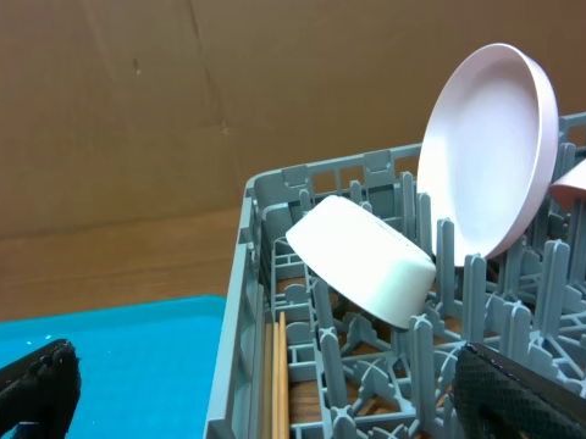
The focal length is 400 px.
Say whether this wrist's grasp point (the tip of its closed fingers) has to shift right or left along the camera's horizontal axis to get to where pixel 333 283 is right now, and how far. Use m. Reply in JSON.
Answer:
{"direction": "right", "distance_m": 0.033}

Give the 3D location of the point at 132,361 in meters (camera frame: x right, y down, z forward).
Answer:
(-0.151, 0.134, 0.362)

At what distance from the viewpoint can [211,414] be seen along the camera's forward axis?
7.01 inches

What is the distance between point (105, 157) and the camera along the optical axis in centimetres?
62.2

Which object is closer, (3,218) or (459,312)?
(459,312)

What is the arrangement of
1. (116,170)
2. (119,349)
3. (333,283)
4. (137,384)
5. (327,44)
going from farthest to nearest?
(116,170), (327,44), (119,349), (137,384), (333,283)

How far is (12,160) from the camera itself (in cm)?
62.9

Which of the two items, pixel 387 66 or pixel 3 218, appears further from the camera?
pixel 3 218

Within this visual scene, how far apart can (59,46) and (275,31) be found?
0.32m

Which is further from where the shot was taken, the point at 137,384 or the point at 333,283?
the point at 137,384

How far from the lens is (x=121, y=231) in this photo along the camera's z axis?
2.122ft

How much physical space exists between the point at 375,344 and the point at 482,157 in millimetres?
192

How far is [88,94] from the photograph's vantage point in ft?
1.89

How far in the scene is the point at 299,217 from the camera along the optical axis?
1.611 ft

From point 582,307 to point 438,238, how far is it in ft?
0.38

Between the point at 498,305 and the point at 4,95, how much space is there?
0.71 metres

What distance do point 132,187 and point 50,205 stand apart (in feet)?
0.53

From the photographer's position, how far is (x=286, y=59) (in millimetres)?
550

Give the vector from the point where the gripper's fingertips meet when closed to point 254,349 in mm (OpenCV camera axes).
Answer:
(-19, 52, 168)

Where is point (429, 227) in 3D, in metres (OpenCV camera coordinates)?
(0.127, 0.007, 0.380)

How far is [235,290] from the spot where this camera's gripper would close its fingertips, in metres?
0.17

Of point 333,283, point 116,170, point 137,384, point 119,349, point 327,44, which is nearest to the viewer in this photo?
point 333,283

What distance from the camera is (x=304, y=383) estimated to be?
30.6 cm

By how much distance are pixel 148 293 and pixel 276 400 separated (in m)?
0.26

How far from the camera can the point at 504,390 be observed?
0.08 meters

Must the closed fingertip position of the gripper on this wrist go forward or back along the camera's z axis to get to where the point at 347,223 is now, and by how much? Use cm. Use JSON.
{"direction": "forward", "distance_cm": 18.0}

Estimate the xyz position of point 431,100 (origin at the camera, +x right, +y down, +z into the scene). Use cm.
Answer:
(19.4, -16.8, 57.1)
